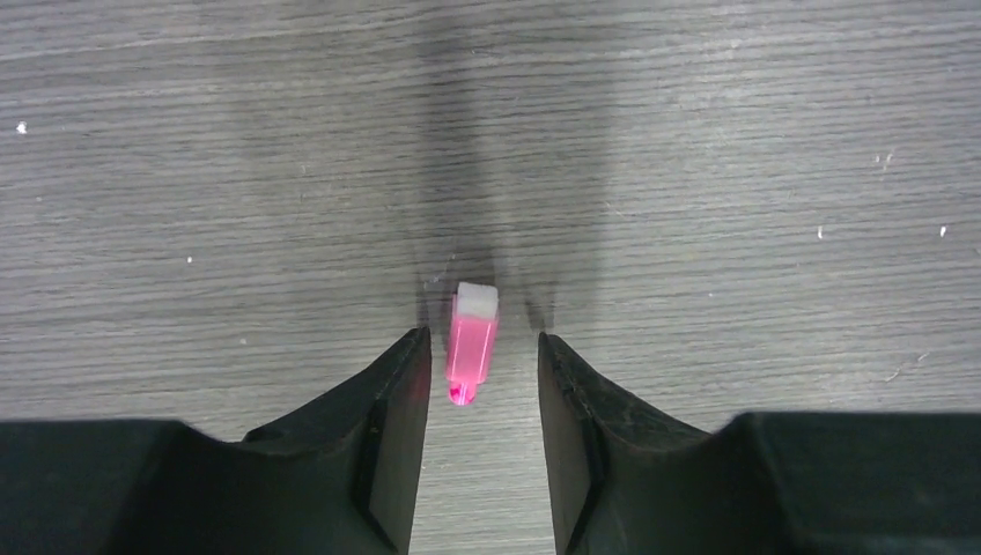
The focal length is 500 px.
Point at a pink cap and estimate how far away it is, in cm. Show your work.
Pixel: (474, 300)
Edge pixels: (448, 342), (491, 347)
Apparent span = √((491 − 448)² + (347 − 342)²) = 43 px
Physical span ≈ 1.2 cm
Distance = focal length × physical span / apparent span = 500 × 1.2 / 43 = 14.0 cm
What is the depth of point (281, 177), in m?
0.125
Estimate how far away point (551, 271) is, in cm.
14.2
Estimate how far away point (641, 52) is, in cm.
11.1
